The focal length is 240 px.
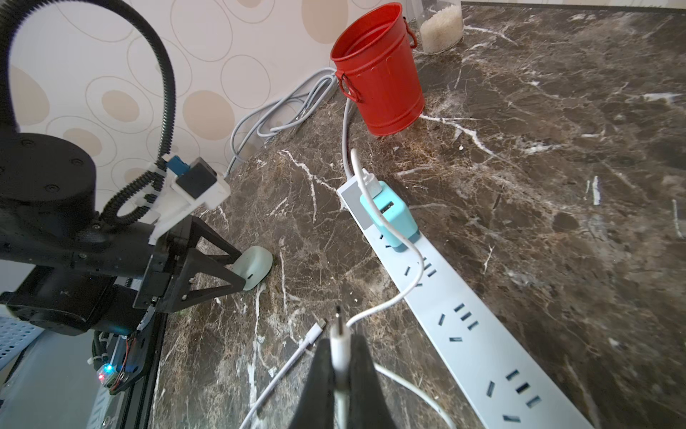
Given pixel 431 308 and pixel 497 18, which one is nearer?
pixel 431 308

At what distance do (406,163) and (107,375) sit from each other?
0.505m

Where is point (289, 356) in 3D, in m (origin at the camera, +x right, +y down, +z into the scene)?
(-0.053, 0.136, 0.245)

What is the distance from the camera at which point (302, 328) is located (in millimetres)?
254

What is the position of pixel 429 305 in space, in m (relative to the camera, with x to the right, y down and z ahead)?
(0.064, 0.063, 0.176)

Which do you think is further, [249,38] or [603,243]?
[249,38]

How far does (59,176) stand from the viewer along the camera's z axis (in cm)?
17.7

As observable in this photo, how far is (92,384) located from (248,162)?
44.2cm

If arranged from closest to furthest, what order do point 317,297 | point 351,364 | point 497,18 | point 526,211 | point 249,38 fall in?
point 351,364, point 526,211, point 317,297, point 497,18, point 249,38

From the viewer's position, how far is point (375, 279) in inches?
9.54

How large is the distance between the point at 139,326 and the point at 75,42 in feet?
1.539

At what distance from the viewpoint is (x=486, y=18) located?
1.252 feet

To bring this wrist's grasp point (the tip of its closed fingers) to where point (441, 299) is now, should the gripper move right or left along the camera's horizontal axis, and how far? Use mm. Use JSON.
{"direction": "right", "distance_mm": 72}

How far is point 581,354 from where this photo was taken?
148mm

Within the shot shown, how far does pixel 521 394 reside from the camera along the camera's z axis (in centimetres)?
13.0

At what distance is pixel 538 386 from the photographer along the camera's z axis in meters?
0.128

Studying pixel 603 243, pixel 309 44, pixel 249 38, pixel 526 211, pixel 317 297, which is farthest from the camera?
pixel 309 44

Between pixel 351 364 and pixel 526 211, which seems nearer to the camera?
pixel 351 364

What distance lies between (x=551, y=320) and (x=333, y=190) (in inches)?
10.24

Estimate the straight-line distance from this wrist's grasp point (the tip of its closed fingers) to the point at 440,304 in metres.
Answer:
0.105

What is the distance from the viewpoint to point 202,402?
10.61 inches

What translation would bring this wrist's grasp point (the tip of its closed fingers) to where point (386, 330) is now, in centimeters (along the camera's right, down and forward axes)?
(3.8, 4.6, 11.7)

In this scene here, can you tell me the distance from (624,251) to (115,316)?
58.1cm

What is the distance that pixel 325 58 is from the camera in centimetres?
56.4

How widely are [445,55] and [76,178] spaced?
1.542 feet

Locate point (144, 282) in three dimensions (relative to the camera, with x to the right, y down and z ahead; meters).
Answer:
(-0.192, 0.063, 0.233)

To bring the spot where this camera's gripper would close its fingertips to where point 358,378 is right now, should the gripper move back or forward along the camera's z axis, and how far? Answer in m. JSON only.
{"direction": "back", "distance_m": 0.025}
